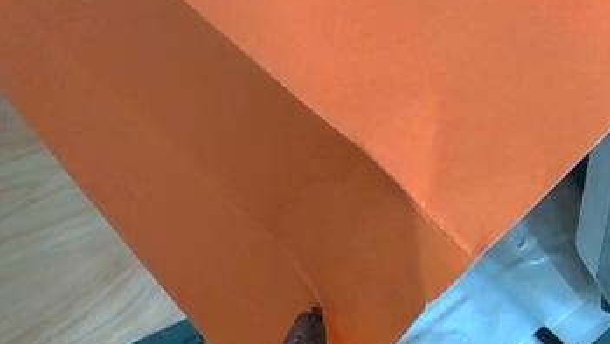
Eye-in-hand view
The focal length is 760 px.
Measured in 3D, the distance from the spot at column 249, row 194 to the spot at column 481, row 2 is 4.9 centimeters.
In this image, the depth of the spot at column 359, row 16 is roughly 11.0 centimeters.
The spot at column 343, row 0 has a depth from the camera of 11.1 centimeters.
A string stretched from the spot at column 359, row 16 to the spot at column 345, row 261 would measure 3.6 centimeters.
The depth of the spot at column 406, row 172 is 9.8 centimeters.
